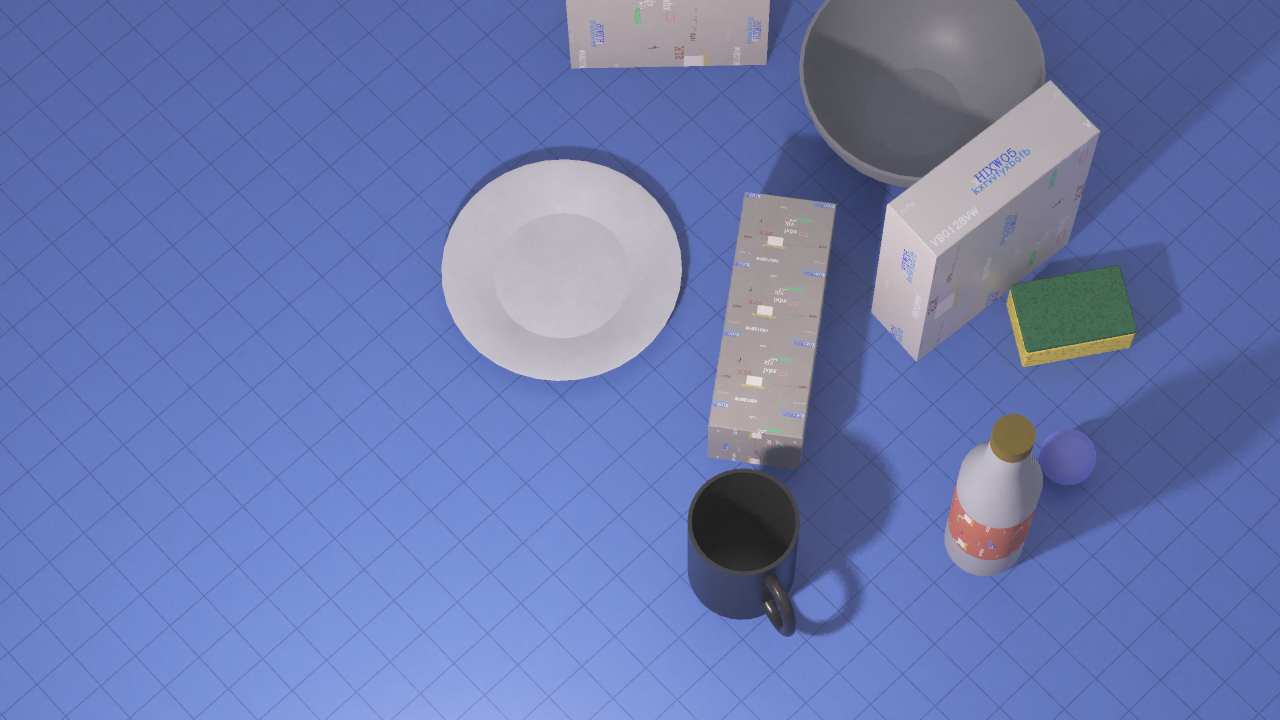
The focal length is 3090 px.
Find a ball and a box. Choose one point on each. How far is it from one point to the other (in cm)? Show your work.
Ball: pixel (1067, 457), depth ≈ 231.9 cm
Box: pixel (771, 331), depth ≈ 232.7 cm
Difference across the image ≈ 24.1 cm
Depth difference = 232.7 − 231.9 = 0.8 cm
Total distance = √(difference across the image² + depth difference²) = √(24.1² + 0.8²) = 24.1 cm
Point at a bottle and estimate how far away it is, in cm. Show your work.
Location: (995, 499)
Edge pixels: (957, 482), (1035, 506)
Span in the image = √((1035 − 957)² + (506 − 482)²) = 82 px
Physical span ≈ 5.8 cm
Depth = focal length × physical span ÷ span in the image = 3090 × 5.8 ÷ 82 = 218.6 cm
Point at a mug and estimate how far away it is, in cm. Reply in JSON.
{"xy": [744, 540], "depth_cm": 233.8}
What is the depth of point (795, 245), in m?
2.352
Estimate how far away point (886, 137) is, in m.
2.459
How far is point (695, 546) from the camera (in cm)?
222.4
